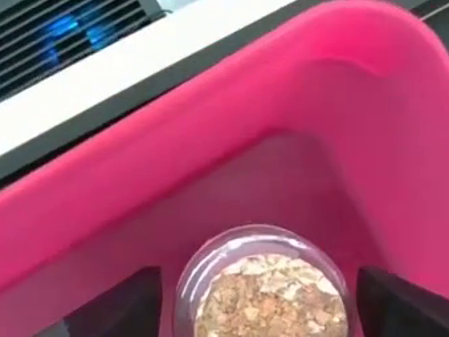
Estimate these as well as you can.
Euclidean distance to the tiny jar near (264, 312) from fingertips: 1.8 cm.
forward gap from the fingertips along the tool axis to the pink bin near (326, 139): 4.3 cm.
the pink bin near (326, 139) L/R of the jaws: Right.
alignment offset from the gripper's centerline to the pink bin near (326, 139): Right 2.4 cm, then up 2.8 cm.
